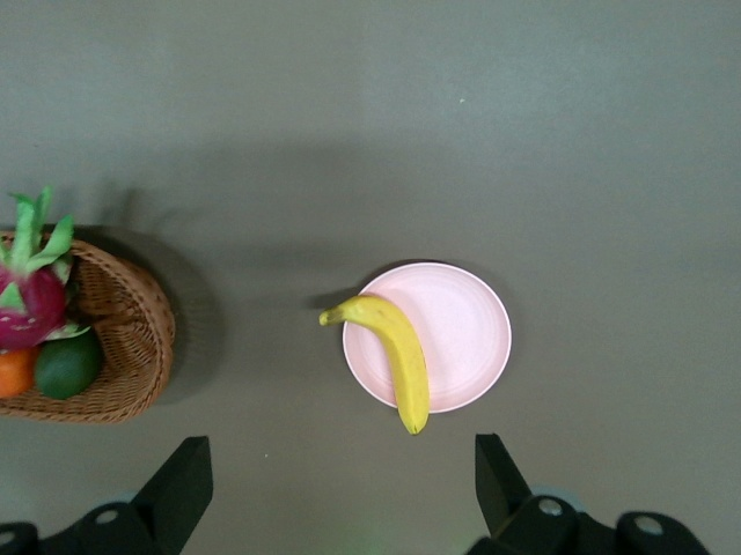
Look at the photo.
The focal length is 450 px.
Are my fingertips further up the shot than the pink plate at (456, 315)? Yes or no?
No
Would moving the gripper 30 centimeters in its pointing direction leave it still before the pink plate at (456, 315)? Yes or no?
Yes
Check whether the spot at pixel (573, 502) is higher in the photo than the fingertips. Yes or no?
No
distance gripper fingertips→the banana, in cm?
33.4 centimeters
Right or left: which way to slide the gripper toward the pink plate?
Right
